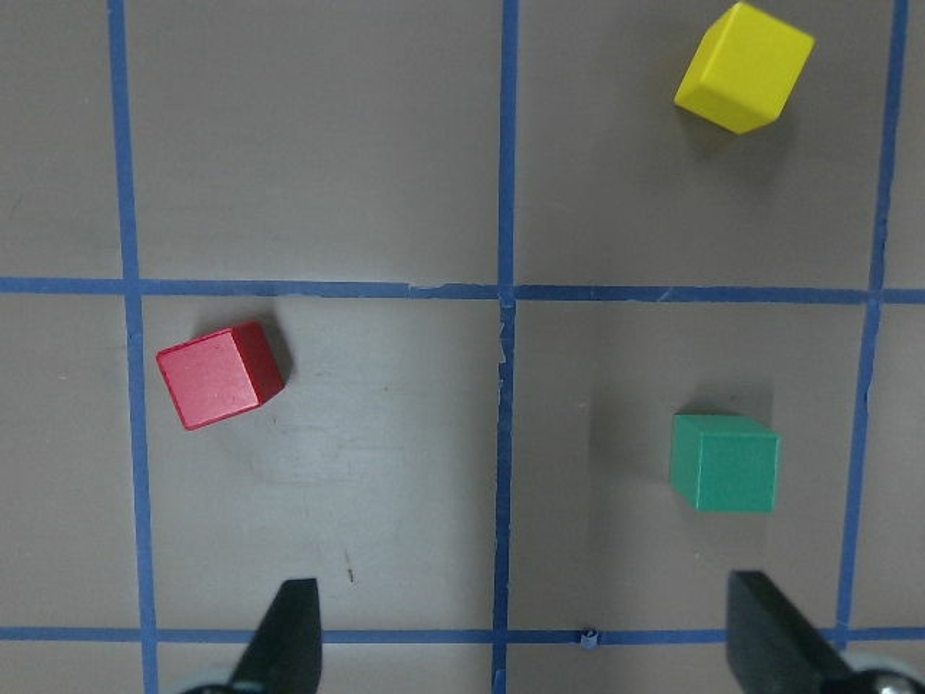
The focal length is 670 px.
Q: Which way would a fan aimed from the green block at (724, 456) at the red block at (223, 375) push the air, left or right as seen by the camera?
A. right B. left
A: B
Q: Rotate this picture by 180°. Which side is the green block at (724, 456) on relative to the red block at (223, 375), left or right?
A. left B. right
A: A
